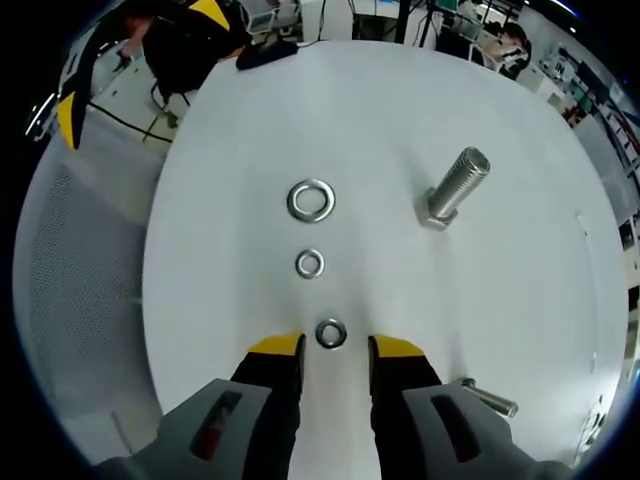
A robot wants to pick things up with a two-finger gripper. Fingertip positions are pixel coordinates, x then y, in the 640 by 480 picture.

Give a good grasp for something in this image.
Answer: [[434, 162], [472, 218]]

